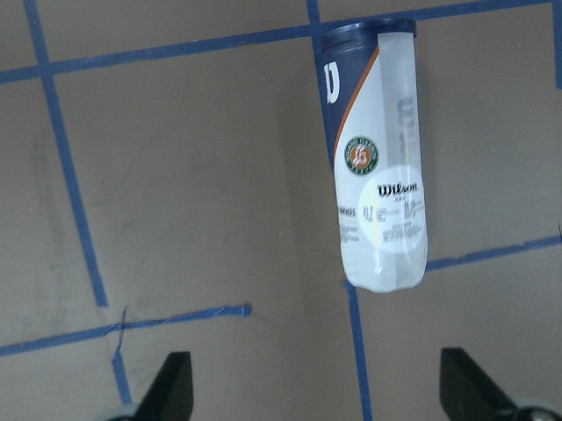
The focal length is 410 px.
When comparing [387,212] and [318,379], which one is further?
[318,379]

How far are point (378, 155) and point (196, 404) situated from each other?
304 mm

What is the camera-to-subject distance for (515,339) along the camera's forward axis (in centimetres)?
44.1

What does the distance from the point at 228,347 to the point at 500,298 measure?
0.288 m

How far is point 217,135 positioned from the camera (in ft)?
1.211

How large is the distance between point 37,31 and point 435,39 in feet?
1.145

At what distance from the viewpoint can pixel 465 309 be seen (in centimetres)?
42.8

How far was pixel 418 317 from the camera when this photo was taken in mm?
423

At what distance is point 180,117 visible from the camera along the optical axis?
36.3 centimetres

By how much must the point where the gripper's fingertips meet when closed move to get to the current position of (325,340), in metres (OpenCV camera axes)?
(0.032, 0.074, 0.255)

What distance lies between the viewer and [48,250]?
1.214ft

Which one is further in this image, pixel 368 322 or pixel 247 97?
pixel 368 322

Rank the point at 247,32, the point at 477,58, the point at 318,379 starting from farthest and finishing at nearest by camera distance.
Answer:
the point at 318,379
the point at 477,58
the point at 247,32

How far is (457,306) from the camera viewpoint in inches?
16.77

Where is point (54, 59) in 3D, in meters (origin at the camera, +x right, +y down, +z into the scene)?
(-0.193, -0.130, 0.343)

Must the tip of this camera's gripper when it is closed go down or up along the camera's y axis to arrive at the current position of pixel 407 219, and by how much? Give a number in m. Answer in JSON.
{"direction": "up", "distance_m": 0.051}

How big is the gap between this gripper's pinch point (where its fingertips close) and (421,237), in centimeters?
21.4

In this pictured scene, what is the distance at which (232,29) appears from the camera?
1.165 ft

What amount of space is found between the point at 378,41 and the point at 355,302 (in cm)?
24.5

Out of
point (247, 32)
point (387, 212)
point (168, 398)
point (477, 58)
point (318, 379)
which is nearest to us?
point (168, 398)

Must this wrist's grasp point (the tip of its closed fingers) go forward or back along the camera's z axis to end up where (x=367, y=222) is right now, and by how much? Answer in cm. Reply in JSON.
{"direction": "forward", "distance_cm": 17.4}

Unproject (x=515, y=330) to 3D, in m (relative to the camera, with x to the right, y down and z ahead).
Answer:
(0.251, 0.128, 0.439)

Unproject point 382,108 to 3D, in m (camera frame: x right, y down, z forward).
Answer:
(0.076, -0.079, 0.310)

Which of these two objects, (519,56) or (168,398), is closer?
(168,398)

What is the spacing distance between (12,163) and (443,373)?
37.3cm

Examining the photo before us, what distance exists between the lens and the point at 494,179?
1.333 ft

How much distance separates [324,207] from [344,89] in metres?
0.118
